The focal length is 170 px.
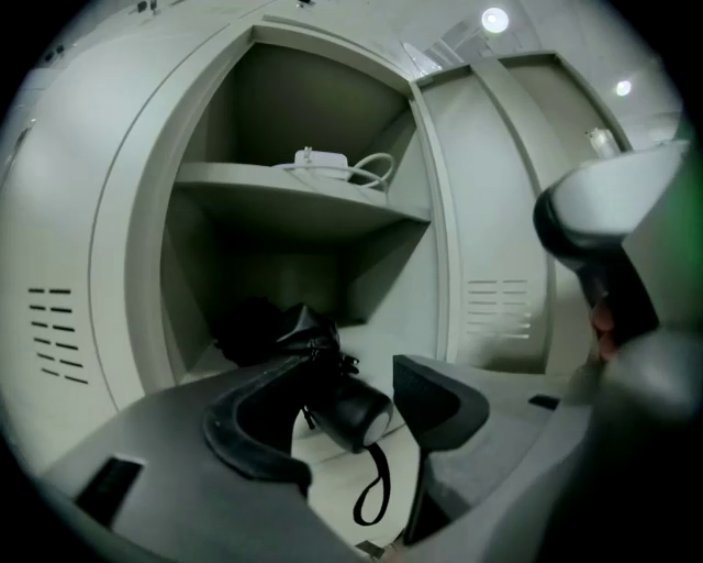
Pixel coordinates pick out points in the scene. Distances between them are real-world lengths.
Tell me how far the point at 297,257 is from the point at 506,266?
47.5cm

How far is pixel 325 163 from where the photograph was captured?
15.1cm

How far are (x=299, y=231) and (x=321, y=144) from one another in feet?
0.795

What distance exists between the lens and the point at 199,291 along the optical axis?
189 millimetres

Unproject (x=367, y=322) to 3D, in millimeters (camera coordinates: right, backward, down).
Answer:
(38, -396, 104)

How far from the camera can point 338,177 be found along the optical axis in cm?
16.0

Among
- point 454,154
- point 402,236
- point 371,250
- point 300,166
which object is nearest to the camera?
point 300,166

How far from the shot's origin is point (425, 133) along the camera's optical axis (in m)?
0.172

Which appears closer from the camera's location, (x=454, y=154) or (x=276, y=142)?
(x=454, y=154)

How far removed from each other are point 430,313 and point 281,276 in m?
0.396

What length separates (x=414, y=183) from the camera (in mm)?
249

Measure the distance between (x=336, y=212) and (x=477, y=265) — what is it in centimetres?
18.4

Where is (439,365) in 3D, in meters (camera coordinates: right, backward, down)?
(0.041, -0.066, 0.039)

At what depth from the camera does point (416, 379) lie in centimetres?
6.7

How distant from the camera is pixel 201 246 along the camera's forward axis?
19.2cm

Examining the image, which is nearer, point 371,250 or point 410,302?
point 410,302

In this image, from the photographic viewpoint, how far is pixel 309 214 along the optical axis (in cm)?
21.9

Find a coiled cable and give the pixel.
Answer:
(322, 165)
